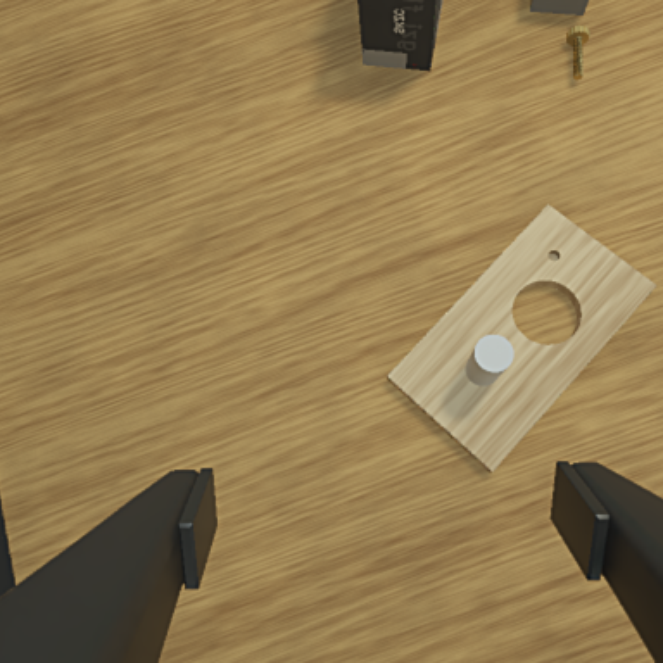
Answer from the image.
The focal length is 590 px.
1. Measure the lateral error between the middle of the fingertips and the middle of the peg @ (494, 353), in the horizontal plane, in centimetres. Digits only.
8.5
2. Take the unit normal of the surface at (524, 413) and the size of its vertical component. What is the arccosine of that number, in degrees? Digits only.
0
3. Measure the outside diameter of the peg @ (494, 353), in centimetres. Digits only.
2.0
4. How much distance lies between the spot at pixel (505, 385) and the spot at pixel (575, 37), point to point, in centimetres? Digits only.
24.1
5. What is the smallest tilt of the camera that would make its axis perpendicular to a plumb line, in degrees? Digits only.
74
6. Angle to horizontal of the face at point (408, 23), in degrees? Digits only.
90
